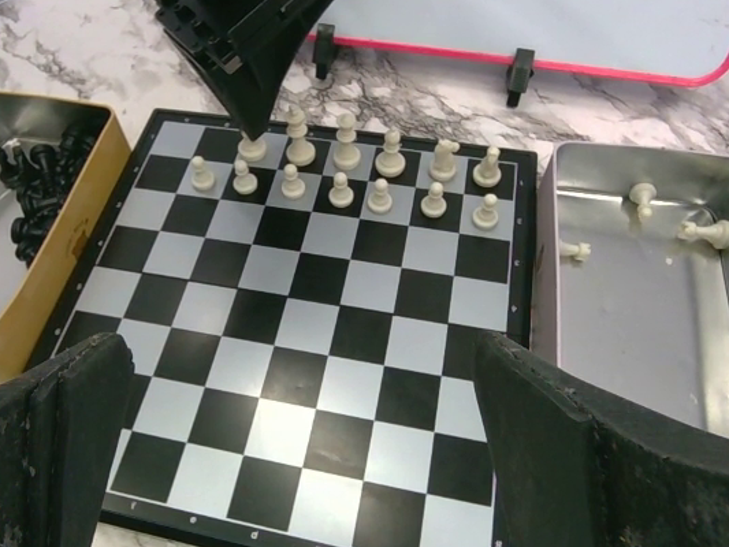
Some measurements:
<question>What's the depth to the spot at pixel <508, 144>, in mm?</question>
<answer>Around 439 millimeters</answer>
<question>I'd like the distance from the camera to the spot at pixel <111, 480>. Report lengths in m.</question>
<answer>Around 0.30 meters</answer>
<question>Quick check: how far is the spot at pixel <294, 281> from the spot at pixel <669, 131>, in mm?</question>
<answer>Around 298 millimeters</answer>
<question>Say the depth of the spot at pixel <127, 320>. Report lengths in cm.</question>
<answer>Around 35 centimeters</answer>
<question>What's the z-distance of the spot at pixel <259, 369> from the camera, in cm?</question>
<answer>Around 33 centimeters</answer>
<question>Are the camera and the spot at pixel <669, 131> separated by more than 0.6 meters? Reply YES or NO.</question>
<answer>NO</answer>
